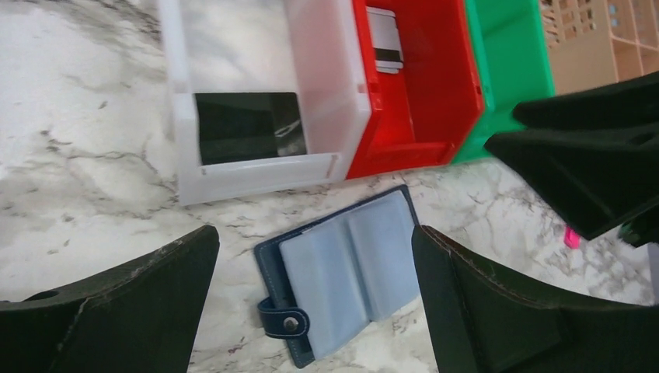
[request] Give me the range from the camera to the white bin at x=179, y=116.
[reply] 16.6 cm
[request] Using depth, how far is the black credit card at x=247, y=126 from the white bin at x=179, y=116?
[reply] 9.4 cm
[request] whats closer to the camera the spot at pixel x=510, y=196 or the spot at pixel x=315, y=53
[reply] The spot at pixel x=315, y=53
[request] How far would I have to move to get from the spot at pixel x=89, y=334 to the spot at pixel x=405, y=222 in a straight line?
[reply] 27.4 cm
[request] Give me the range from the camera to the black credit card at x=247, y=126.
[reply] 25.9 cm
